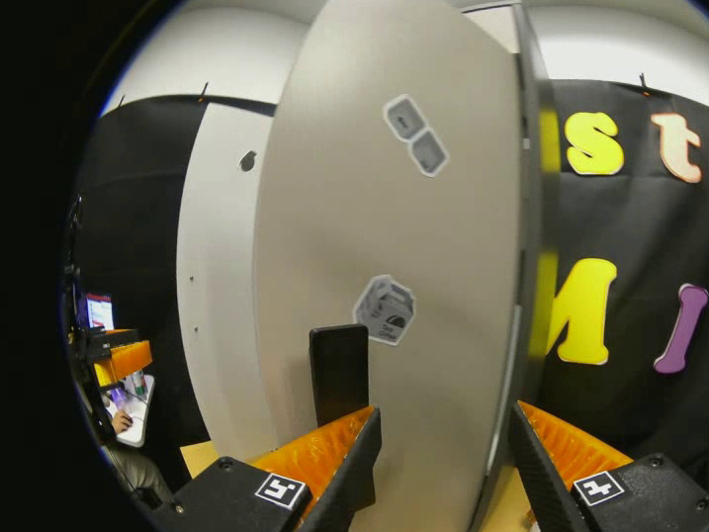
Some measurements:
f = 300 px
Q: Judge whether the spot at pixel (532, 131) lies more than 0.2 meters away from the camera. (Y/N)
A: Y
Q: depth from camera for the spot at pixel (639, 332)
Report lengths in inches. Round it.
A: Depth: 19 inches.
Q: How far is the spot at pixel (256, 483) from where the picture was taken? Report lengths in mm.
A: 65 millimeters or so.
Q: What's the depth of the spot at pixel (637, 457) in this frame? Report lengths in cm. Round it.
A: I'd estimate 39 centimeters.
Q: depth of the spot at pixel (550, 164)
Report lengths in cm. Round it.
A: Estimated at 29 centimeters.
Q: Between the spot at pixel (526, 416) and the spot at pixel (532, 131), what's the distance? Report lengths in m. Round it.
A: It's about 0.33 meters.
